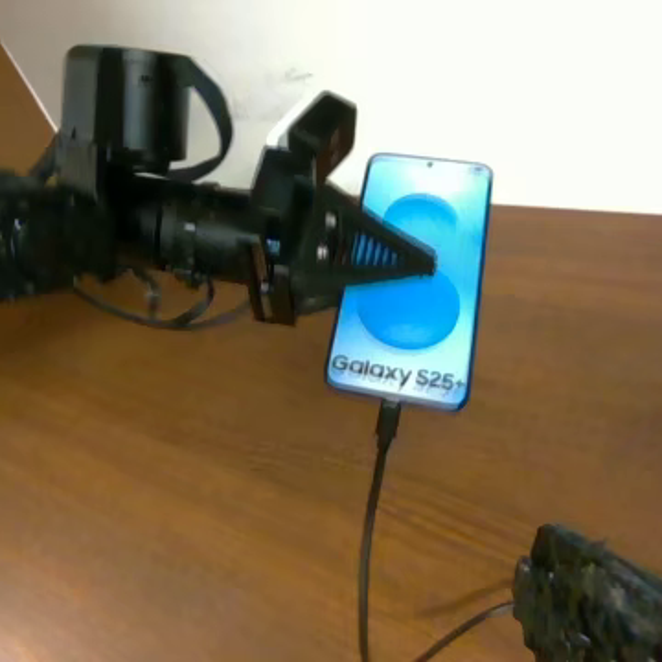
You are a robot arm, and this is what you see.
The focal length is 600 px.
> Determine the left-right offset of the phone from the fingertips. In centimeters, please. Answer in JSON. Use signs: + is right.
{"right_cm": 8.7}
> After going 10 cm forward, am I still short of the phone? Answer in JSON.
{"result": true}
